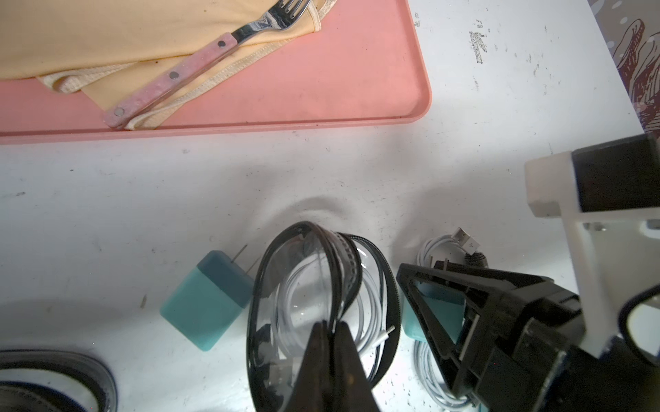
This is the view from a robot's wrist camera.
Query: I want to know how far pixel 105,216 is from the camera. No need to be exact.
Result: 16cm
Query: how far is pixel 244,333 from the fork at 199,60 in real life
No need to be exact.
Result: 20cm
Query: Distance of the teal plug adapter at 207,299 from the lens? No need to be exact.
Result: 15cm
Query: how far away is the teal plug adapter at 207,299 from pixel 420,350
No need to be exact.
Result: 17cm
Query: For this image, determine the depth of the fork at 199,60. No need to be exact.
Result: 19cm
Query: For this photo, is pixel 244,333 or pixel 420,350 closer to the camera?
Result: pixel 244,333
